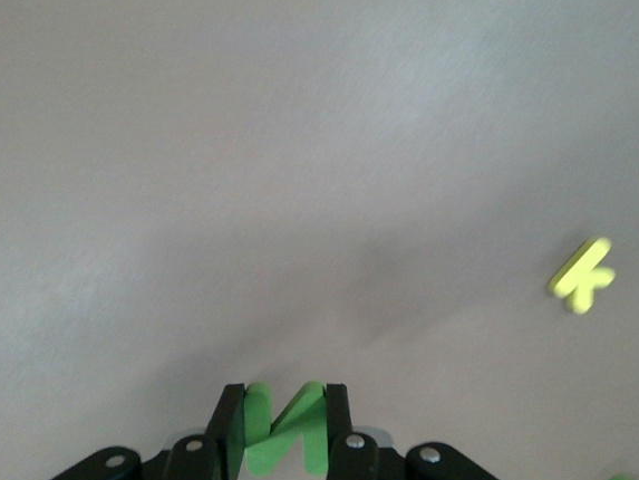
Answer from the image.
### What distance separates the surface at x=265, y=200 from the camera?
Estimated at 22 centimeters.

### From the surface at x=265, y=200, how far is the surface at x=473, y=160?
It comes to 11 centimeters.

### Depth estimate for the surface at x=287, y=176, please.
The depth is 22 centimeters.

